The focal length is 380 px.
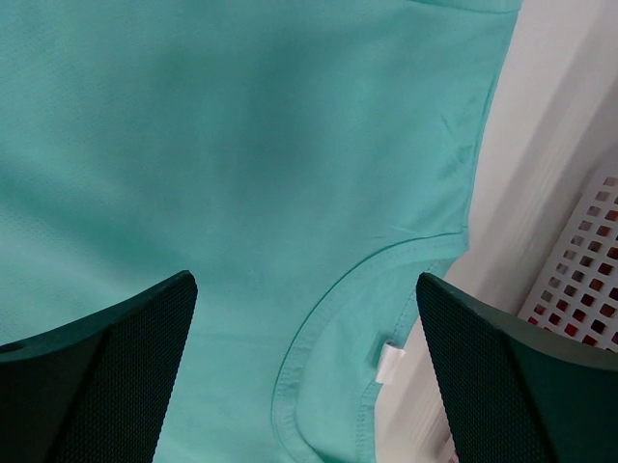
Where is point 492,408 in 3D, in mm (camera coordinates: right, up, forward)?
(42, -41, 86)

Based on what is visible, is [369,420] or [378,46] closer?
[378,46]

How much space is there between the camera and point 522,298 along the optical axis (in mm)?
281

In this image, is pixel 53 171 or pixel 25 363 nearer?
pixel 25 363

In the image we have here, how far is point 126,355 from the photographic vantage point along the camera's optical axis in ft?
0.303

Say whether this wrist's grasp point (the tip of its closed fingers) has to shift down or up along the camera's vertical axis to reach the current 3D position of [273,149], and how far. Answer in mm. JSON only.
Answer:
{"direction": "up", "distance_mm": 56}

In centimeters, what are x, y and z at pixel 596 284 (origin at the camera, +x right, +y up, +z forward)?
(17.4, -3.2, 22.7)

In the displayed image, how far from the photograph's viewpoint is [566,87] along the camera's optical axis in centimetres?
22.8

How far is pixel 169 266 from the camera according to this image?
0.180 meters

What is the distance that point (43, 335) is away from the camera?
0.272 ft

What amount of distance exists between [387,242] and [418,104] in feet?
0.253

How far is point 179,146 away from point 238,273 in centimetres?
6.9

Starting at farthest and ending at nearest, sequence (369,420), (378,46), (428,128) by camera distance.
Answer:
(369,420)
(428,128)
(378,46)

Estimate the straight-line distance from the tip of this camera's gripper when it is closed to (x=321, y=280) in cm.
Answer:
6.4

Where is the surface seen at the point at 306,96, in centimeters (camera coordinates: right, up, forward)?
(-0.2, 6.2, 17.5)

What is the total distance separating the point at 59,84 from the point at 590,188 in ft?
0.993

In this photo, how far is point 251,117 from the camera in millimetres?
170

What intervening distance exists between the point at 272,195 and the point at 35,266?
10.8 centimetres

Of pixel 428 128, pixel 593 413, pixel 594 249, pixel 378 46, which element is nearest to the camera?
pixel 593 413

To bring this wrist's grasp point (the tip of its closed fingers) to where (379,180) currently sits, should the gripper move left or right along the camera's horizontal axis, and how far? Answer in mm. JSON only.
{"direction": "right", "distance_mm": 40}

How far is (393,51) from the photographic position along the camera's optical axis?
181mm

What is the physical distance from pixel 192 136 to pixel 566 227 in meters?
0.249

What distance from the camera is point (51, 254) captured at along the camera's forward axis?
16.1 centimetres

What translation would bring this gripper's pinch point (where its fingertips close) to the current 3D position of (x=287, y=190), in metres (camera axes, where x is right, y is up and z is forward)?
(-0.009, 0.038, 0.038)

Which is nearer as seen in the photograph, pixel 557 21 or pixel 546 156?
pixel 557 21

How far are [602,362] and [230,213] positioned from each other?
15.1 centimetres

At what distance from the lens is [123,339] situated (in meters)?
0.091
